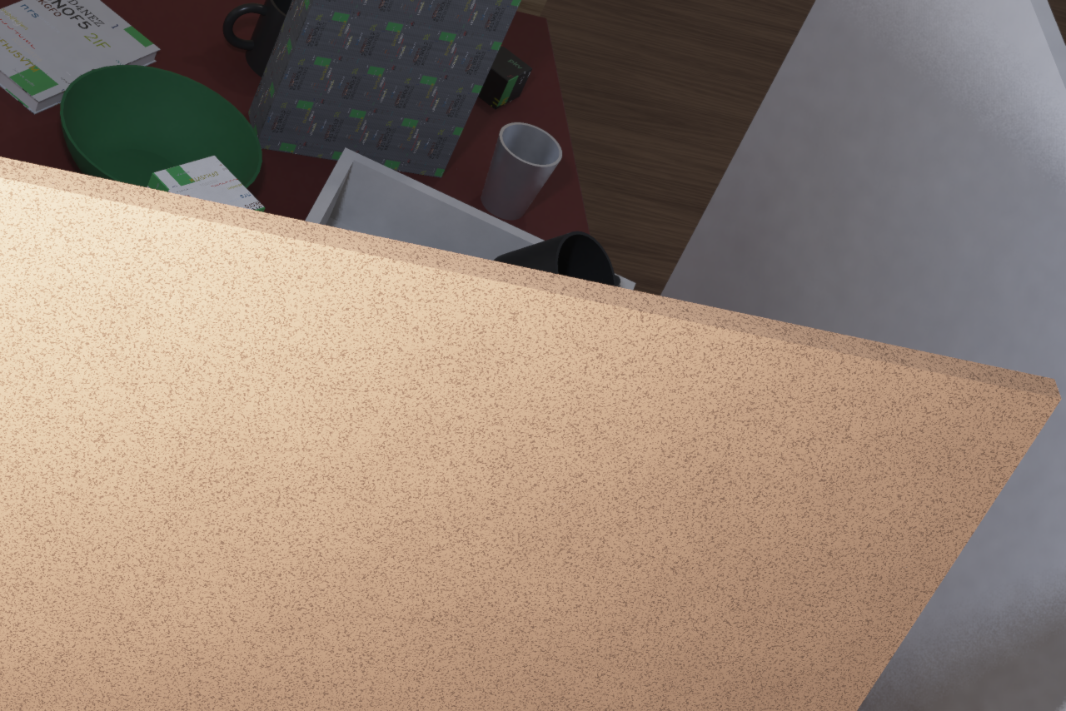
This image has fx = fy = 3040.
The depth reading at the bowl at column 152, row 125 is 2.86 m.
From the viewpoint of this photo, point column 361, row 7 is 2.83 m away.
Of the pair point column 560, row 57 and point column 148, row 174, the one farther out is point column 560, row 57.
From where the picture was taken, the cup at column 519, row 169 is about 2.93 m away.
